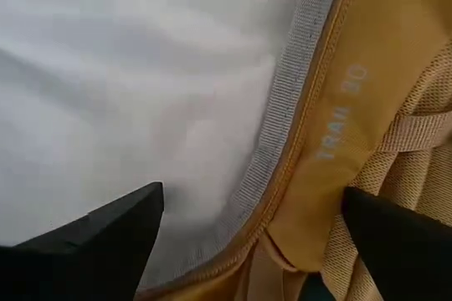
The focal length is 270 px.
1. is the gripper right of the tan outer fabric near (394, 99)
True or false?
False
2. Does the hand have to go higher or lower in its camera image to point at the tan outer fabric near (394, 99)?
Up
